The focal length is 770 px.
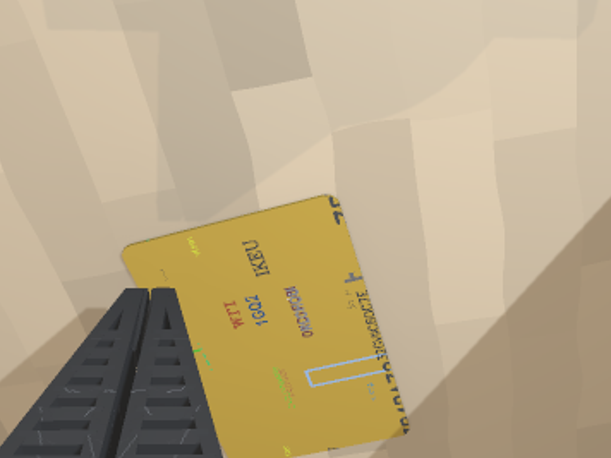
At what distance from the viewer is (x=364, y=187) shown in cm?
17.6

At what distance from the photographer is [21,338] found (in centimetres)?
19.9

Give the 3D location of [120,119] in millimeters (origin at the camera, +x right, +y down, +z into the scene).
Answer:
(-40, -24, 164)

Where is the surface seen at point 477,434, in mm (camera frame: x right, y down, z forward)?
(50, 60, 226)

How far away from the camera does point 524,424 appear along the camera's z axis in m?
0.223

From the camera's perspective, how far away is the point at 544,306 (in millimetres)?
198

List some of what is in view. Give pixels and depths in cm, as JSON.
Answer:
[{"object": "card", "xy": [278, 330], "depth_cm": 19.9}]

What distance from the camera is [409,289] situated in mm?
193

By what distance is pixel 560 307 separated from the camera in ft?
0.650

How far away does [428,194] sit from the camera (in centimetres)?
17.7

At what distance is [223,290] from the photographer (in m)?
0.191

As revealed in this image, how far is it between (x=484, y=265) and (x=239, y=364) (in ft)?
0.227
